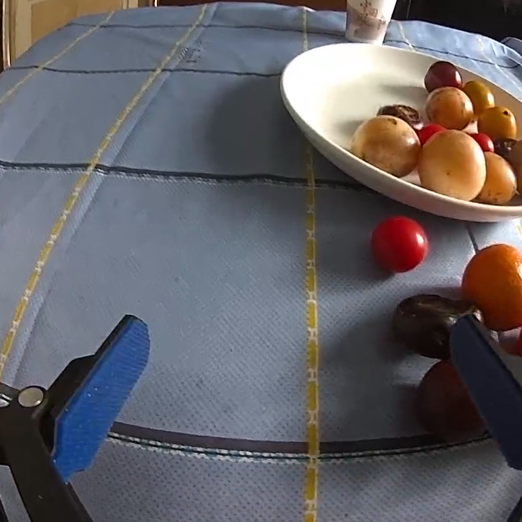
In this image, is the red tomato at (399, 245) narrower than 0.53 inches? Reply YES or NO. NO
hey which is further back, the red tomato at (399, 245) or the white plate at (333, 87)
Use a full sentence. When the red tomato at (399, 245) and the white plate at (333, 87) are compared by camera distance, the farther is the white plate.
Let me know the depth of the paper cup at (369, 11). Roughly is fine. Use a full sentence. The picture puts the paper cup at (369, 11) at a depth of 17 inches.
